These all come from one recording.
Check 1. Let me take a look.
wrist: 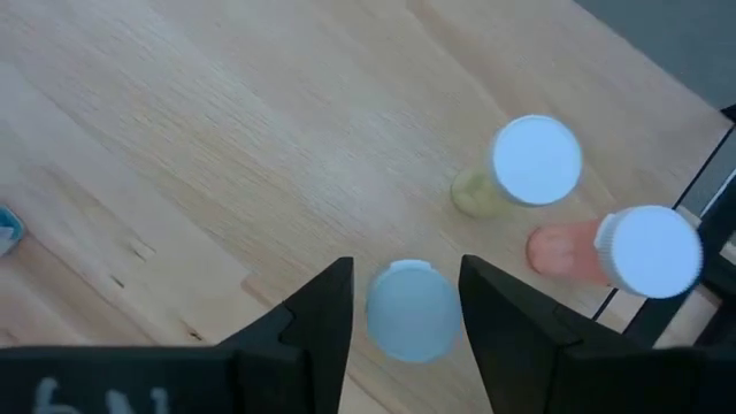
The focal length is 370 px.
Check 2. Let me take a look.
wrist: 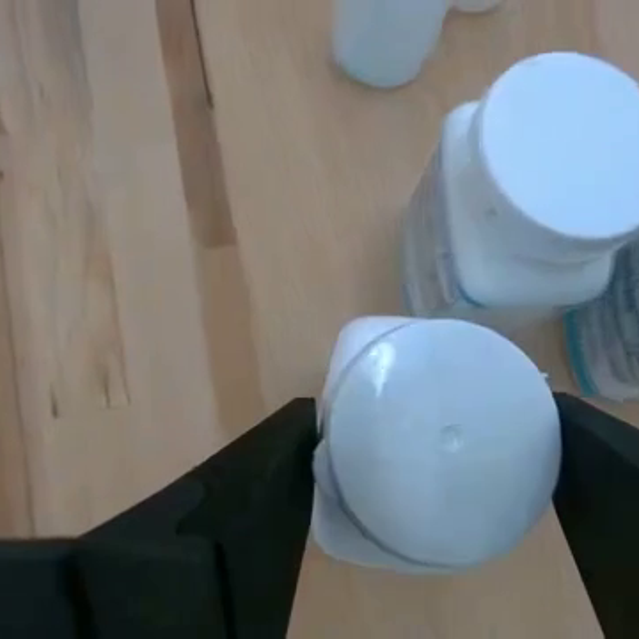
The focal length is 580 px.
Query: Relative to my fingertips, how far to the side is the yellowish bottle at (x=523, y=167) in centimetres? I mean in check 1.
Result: 3.2 right
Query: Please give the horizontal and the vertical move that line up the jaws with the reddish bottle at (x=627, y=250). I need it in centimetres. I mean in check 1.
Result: 6.2 right, 0.8 up
